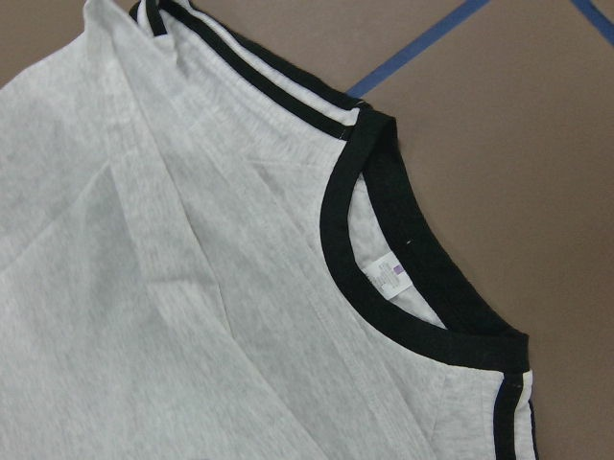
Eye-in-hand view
<question>depth of the point at column 335, row 195
Roughly is fine. Reply in plain English.</question>
<answer>Depth: 30 cm.</answer>
<question>Is the point at column 374, row 127 less than 12 cm away from where the picture was taken?</question>
<answer>No</answer>
<question>Work out how much farther the point at column 167, row 136 lies from the camera than the point at column 411, row 416 does. Roughly is fine. Reply in plain English.</question>
<answer>6 cm more distance.</answer>
